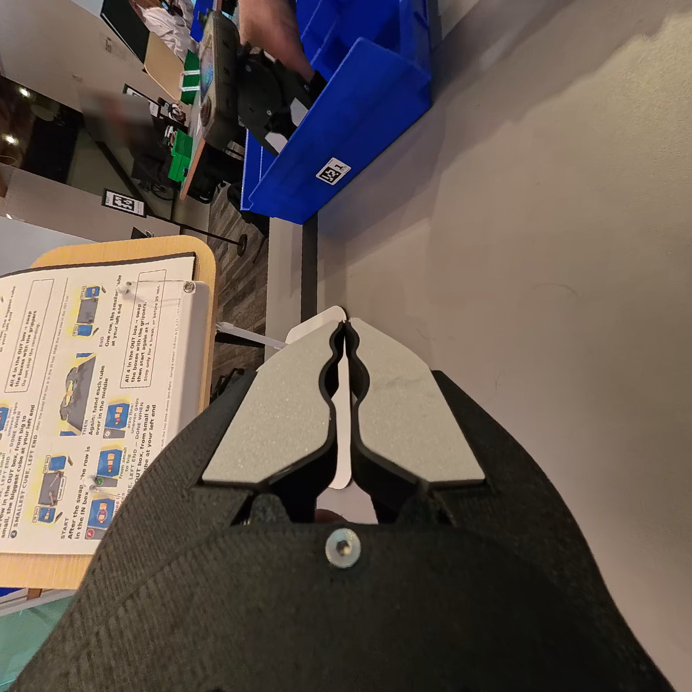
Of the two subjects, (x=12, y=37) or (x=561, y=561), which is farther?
(x=12, y=37)

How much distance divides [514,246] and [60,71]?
8.299 meters

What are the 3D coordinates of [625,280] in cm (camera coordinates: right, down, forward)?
(16.2, -3.8, 16.8)

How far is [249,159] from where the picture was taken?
0.465m

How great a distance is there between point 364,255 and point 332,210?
0.125 meters

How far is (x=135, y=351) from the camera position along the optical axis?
294 millimetres

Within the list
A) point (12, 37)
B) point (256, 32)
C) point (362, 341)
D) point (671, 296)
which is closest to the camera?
point (362, 341)

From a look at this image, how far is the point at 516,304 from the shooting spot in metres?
0.214

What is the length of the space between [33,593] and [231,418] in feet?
7.119

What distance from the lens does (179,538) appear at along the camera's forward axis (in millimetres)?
53

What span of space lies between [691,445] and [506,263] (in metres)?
0.145

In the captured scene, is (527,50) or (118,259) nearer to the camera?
(527,50)

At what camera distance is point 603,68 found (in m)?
0.189

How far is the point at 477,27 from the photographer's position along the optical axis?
270mm

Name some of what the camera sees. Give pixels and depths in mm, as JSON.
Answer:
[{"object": "instruction sheet", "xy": [93, 393], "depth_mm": 289}, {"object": "wooden side table", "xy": [204, 262], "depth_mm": 315}, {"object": "grey table", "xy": [524, 337], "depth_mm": 206}]

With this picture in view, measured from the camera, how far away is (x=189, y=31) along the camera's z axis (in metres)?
2.394

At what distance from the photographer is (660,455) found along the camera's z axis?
0.149 m

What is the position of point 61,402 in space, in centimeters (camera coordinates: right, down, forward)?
(-28.5, 5.6, 29.0)
